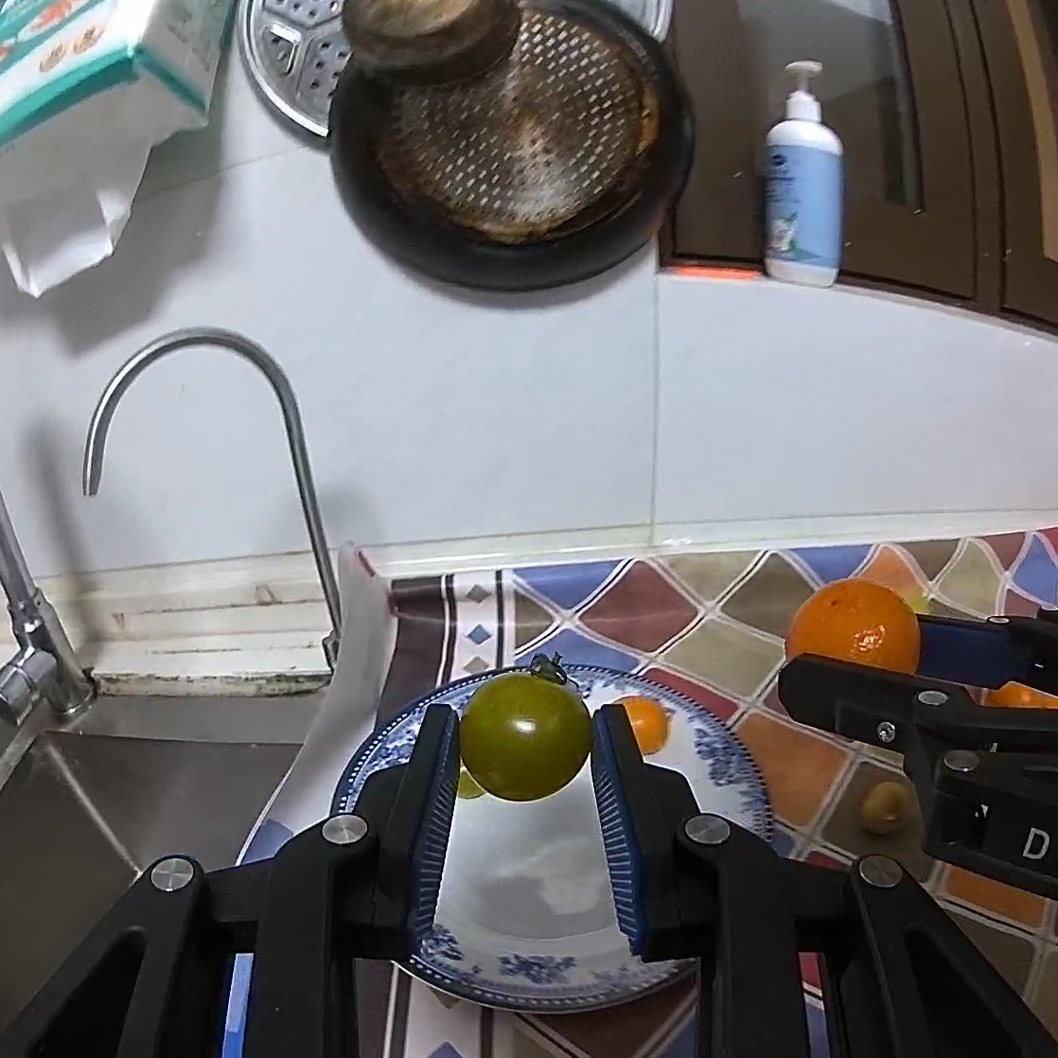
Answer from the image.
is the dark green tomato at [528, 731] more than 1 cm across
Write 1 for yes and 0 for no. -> 1
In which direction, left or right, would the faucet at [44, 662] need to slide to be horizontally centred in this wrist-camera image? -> right
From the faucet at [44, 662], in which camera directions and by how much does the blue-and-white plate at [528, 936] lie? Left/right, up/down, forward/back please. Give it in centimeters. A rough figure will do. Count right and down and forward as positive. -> [37, 8, -12]
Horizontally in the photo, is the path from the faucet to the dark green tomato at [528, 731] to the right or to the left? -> right
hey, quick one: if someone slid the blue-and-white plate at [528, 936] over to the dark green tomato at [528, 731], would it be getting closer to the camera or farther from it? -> closer
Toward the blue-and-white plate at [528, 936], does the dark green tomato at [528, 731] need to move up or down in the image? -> down
